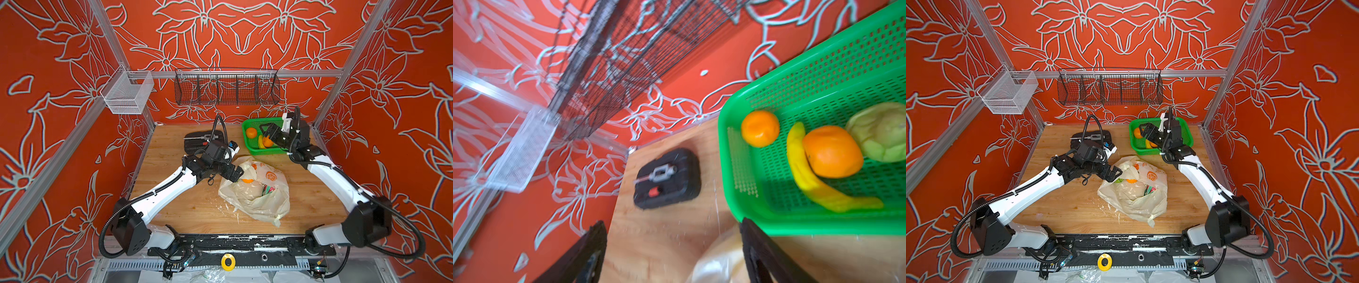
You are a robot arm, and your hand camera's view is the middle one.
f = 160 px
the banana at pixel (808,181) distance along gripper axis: 13.3 centimeters
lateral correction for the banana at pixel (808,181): right
